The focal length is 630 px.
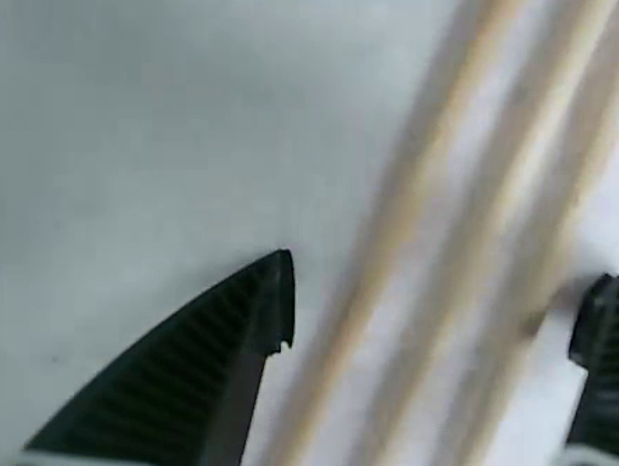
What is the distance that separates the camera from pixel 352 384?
0.129m

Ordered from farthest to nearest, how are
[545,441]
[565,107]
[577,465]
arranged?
[545,441] → [565,107] → [577,465]

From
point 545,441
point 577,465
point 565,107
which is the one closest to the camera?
point 577,465

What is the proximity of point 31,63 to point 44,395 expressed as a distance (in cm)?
6.7

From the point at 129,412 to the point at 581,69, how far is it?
0.299 feet

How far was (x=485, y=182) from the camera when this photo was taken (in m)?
0.114

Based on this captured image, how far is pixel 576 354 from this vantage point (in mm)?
113

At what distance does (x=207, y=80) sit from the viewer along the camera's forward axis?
113mm

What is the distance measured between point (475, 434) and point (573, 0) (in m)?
0.085

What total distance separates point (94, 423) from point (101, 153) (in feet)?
0.168

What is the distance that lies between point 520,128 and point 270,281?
0.053 m

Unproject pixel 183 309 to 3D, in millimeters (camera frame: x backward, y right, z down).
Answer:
(-109, -21, 13)

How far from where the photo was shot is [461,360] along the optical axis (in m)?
0.126

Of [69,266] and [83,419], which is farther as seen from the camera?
[69,266]

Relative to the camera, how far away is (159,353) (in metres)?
0.101

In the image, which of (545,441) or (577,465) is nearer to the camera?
(577,465)

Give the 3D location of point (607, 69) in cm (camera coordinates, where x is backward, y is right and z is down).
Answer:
(-10.6, 5.1, -2.8)

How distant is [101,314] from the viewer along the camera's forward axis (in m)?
0.128

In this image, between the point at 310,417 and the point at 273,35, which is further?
the point at 310,417

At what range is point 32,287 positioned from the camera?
128mm

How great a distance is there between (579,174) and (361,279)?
44 mm

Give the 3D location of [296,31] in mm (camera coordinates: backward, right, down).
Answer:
(-109, -2, -35)

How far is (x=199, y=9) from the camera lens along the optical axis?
0.109 meters
